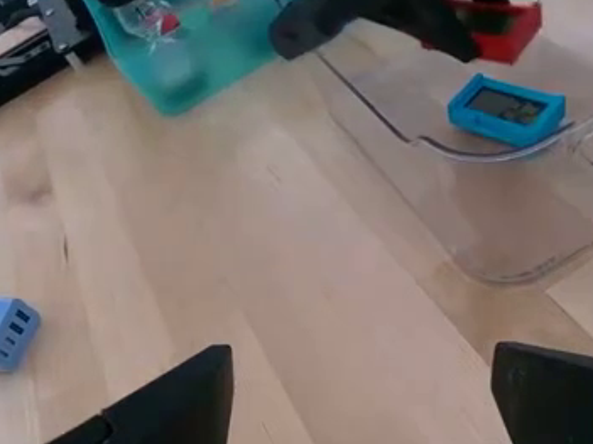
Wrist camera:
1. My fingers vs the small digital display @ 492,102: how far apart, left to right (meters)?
Right: 0.10 meters.
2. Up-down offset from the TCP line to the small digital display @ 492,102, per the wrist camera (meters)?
Up: 0.04 meters.
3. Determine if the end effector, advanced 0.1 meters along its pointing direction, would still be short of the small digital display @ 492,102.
Yep.
